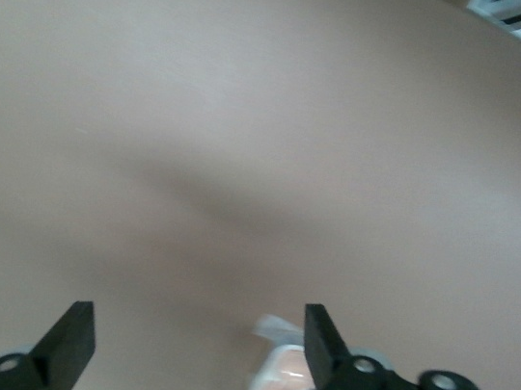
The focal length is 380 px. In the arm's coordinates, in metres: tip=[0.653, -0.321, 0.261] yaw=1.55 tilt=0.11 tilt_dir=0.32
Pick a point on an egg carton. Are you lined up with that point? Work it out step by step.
Egg carton: pixel (284, 375)
Going straight down, the gripper lands at: (205, 179)
Gap right in the picture: about 0.085 m
Gap up in the picture: about -0.222 m
Picture right, in the arm's axes = (cos(yaw), sin(yaw)) = (cos(1.55), sin(1.55)) = (0.021, 1.000)
Picture up, in the arm's axes = (-sin(yaw), cos(yaw)) = (-1.000, 0.021)
Move = gap right * picture right + gap up * picture up = 0.085 * (0.021, 1.000) + (-0.222) * (-1.000, 0.021) = (0.224, 0.080) m
New position = tip + move = (0.653, -0.321) + (0.224, 0.080) = (0.877, -0.241) m
Distance to move = sqrt(0.224^2 + 0.080^2) = 0.238 m
Lined up (within 0.02 m)? 0.238 >= 0.02, so no
